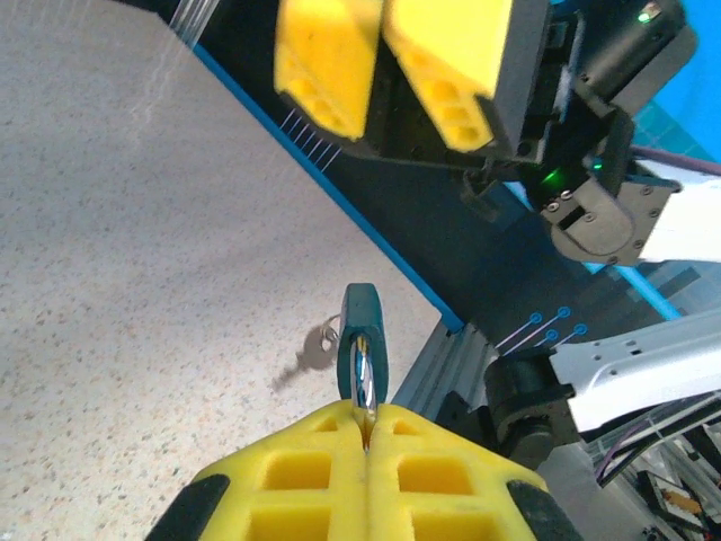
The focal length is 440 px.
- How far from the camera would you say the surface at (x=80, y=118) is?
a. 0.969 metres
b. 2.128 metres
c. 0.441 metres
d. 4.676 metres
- c
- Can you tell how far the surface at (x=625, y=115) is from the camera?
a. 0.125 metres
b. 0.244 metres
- b
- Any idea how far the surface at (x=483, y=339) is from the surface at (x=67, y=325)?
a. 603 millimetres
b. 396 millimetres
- a
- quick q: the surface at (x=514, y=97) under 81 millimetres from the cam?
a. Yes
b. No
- b
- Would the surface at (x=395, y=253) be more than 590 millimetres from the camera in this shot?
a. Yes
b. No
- a
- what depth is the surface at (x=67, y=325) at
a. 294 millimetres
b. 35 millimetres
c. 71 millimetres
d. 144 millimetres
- a
